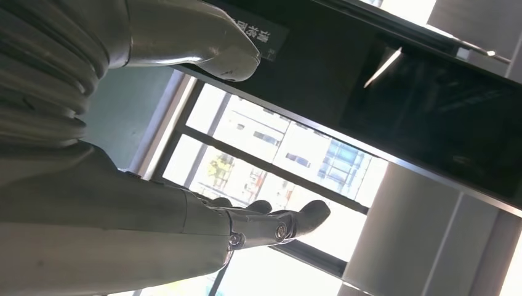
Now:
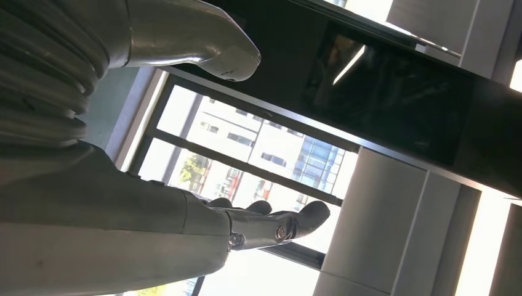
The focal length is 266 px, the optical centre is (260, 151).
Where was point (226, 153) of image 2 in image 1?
[250, 152]
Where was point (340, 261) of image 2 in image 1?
[362, 272]
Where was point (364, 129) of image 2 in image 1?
[407, 147]
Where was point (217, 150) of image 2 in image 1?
[242, 148]
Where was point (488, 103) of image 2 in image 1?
out of view
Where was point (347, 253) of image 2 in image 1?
[370, 263]
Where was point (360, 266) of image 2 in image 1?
[383, 278]
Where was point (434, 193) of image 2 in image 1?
[469, 207]
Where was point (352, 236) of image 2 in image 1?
[376, 246]
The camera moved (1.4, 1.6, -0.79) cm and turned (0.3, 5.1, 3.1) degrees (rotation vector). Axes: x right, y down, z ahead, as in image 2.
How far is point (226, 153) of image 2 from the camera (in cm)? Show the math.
Match in image 1: (250, 152)
Lens distortion: small
With the camera's turn undone = (250, 152) rotated by (-0.3, -5.1, -3.1) degrees = (226, 155)
Shift in y = 155 - 153 = 2 px, too small to triangulate
Estimated depth: about 250.6 cm
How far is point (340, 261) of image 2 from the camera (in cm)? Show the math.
Match in image 1: (362, 272)
Lens distortion: small
With the camera's turn undone = (362, 272) rotated by (-0.3, -5.1, -3.1) degrees = (342, 265)
Shift in y = 265 - 261 = 4 px, too small to triangulate
Estimated depth: about 202.8 cm
